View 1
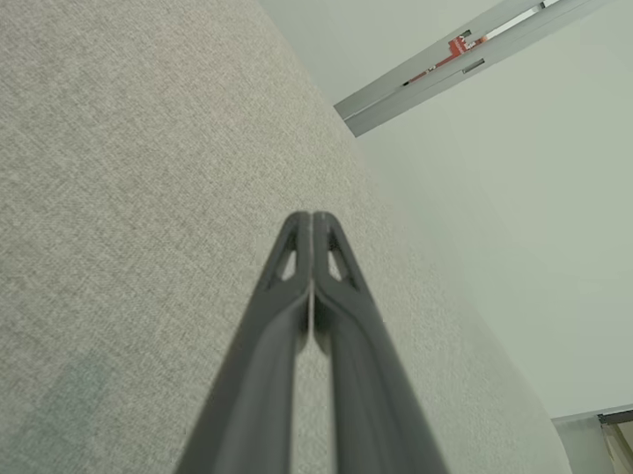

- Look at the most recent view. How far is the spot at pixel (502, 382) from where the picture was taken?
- About 511 millimetres
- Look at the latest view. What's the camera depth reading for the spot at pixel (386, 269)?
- About 349 millimetres
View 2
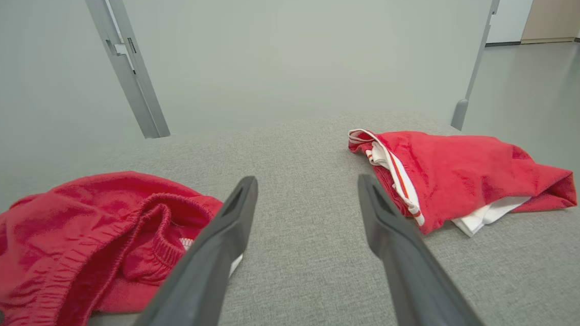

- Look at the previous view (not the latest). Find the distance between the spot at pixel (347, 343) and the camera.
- About 72 millimetres
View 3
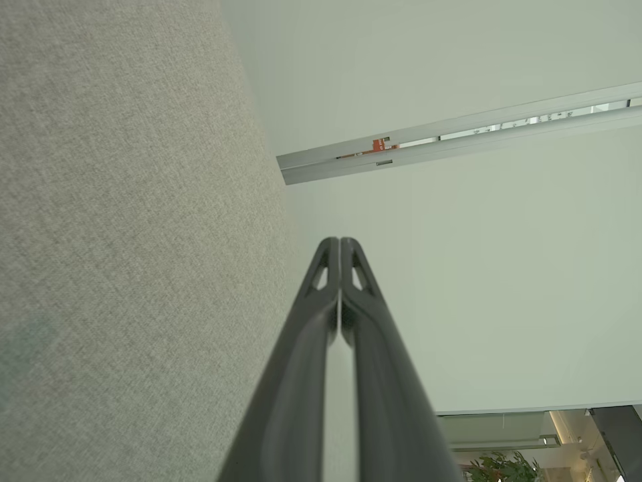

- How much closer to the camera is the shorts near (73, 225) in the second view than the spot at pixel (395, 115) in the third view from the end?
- 556 millimetres
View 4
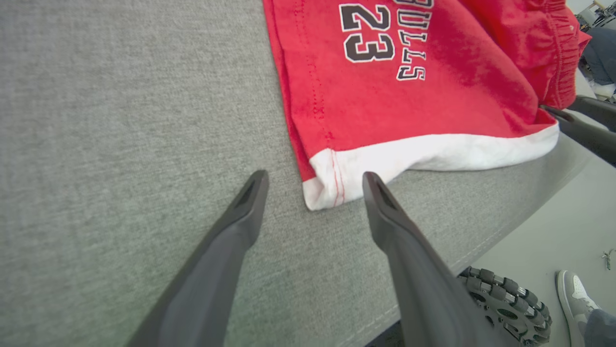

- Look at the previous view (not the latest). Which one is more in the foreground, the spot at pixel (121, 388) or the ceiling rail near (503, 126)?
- The spot at pixel (121, 388)
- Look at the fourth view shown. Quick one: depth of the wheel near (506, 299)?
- About 344 millimetres
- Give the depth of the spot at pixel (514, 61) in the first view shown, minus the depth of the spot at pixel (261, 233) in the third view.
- 332 millimetres
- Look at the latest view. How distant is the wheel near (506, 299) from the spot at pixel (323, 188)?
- About 426 millimetres
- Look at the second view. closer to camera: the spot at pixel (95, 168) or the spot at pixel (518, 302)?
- The spot at pixel (518, 302)
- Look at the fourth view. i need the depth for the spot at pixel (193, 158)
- About 92 millimetres
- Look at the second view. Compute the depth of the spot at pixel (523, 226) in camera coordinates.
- About 223 millimetres
